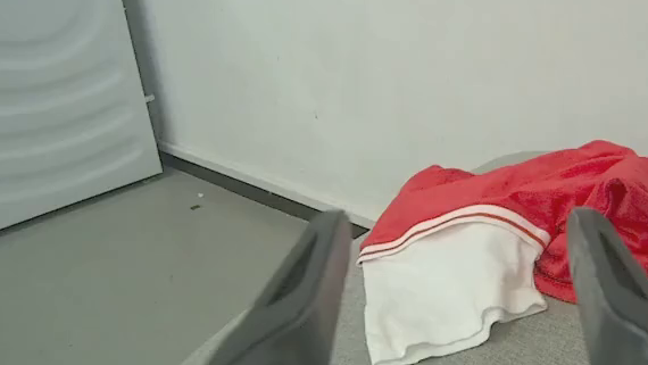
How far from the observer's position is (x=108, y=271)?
4.389ft

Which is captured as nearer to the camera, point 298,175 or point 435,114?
point 435,114

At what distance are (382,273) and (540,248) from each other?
119 mm

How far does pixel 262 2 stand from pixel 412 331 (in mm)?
966

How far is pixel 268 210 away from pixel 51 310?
0.48 m

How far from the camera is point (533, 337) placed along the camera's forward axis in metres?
0.33

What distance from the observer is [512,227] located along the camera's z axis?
14.55 inches

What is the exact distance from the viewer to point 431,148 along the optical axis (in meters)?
0.98

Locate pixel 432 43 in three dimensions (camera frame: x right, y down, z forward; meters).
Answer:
(0.169, -0.223, 0.892)

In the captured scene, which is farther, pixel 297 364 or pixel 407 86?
pixel 407 86

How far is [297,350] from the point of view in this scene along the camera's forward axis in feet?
0.27

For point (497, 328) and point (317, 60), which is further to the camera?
point (317, 60)

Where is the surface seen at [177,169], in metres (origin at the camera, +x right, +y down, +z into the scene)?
(-0.403, -0.039, 1.782)

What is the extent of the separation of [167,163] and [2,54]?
533mm

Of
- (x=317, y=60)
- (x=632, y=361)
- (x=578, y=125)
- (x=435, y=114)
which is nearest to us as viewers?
(x=632, y=361)

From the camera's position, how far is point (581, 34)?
27.16 inches

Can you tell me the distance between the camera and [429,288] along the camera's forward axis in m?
0.38

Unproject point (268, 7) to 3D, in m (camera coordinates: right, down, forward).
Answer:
(-0.108, -0.350, 1.175)

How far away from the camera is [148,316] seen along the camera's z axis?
1163 mm

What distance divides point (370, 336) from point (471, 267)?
76 millimetres

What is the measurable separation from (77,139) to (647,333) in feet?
5.19

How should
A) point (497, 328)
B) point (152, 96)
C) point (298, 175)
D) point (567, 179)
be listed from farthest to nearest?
point (152, 96), point (298, 175), point (567, 179), point (497, 328)

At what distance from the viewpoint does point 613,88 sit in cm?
68.3
